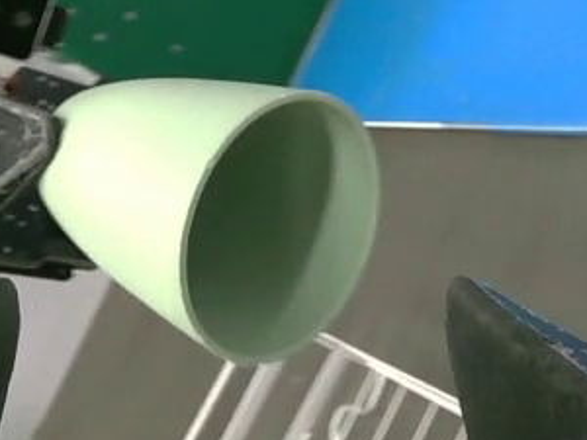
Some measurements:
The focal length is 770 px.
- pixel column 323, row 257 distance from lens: 23.0 cm
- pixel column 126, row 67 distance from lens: 65.8 cm
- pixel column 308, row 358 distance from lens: 61.3 cm
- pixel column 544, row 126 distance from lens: 54.0 cm
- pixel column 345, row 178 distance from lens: 22.6 cm
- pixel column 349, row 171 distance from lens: 22.4 cm
